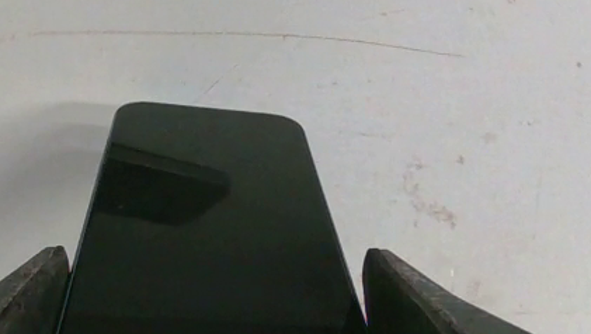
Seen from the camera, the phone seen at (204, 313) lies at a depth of 13.3 cm.
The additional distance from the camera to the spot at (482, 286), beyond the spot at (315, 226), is 11.7 cm.
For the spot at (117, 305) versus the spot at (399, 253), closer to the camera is the spot at (117, 305).
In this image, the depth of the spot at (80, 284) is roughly 13.3 cm.
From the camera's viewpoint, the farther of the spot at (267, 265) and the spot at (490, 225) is the spot at (490, 225).
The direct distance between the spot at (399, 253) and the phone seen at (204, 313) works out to 15.8 cm.
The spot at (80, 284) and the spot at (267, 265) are 4.5 cm apart.
